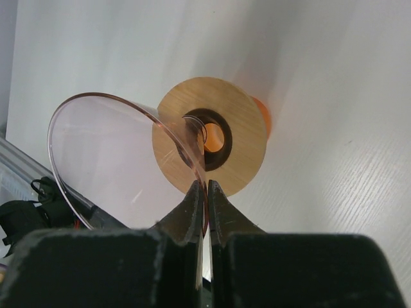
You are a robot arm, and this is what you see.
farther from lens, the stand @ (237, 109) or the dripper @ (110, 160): stand
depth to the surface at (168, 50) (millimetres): 398
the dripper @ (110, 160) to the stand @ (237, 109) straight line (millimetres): 116
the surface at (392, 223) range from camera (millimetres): 312
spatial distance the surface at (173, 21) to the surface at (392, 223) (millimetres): 415
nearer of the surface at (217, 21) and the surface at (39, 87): surface at (217, 21)
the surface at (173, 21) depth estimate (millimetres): 385
